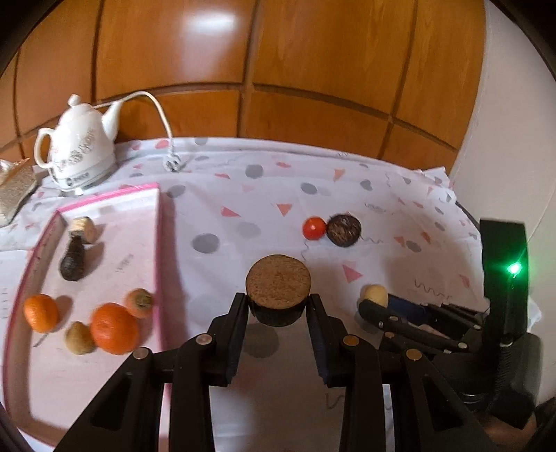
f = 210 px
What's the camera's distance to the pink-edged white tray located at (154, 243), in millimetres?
Looks like 171 millimetres.
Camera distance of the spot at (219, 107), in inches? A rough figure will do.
15 inches.
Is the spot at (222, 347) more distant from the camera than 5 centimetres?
Yes.
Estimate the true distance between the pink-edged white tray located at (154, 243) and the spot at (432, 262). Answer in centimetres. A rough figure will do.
It comes to 37 centimetres.
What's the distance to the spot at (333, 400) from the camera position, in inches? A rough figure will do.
Approximately 5 inches.
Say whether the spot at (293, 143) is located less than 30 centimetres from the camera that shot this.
No.
